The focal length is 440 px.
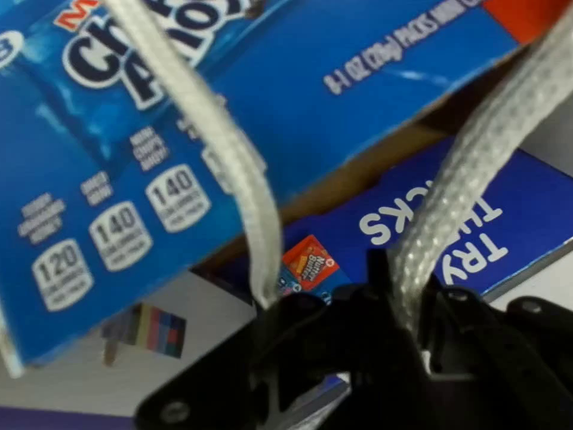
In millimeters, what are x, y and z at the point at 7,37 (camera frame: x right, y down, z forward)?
(-78, -50, 128)

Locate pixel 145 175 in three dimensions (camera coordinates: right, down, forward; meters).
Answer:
(-0.030, -0.008, 0.096)

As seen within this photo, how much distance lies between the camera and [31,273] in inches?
3.71

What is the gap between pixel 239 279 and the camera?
0.249 meters

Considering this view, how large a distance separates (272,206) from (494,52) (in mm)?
55

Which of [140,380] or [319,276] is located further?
[319,276]

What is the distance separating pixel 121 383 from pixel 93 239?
0.065 meters

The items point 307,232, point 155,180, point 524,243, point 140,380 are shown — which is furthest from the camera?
point 307,232

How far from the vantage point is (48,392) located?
4.59 inches

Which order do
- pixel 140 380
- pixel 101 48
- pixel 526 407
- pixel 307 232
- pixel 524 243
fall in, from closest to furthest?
pixel 526 407 → pixel 101 48 → pixel 140 380 → pixel 524 243 → pixel 307 232

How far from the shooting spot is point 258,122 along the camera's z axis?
0.093 m

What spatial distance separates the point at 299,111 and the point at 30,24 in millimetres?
89

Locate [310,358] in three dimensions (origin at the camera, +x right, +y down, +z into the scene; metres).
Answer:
(0.007, 0.039, 0.119)

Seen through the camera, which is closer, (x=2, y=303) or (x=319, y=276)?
(x=2, y=303)

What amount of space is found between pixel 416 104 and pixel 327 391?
0.577ft

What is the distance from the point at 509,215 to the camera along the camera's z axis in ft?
0.754

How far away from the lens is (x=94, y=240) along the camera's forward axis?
93 mm

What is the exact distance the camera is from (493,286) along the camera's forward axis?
0.713 feet

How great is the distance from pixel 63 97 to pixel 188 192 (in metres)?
0.047

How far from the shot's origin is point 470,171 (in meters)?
0.112

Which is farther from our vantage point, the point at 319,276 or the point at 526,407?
the point at 319,276

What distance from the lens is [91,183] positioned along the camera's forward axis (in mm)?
99

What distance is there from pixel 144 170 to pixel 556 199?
0.219m
